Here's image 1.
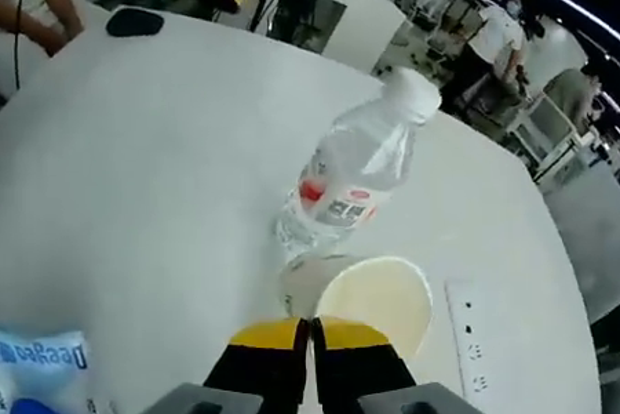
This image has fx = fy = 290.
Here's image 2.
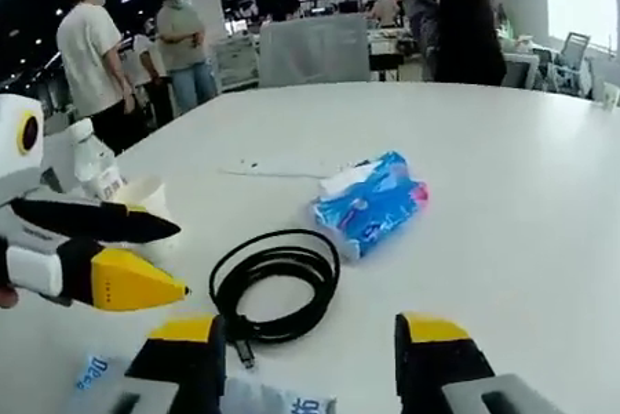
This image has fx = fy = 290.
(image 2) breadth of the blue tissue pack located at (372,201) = 8.3 cm
